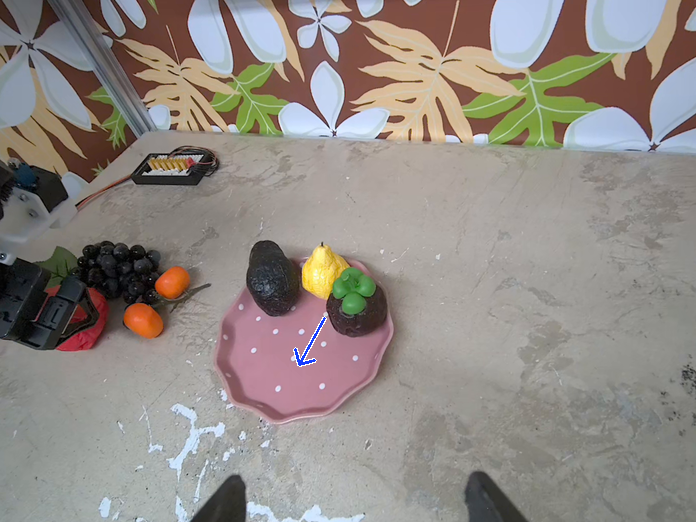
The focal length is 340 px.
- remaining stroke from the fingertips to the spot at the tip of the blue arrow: 23.2cm
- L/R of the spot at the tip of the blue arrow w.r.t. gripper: left
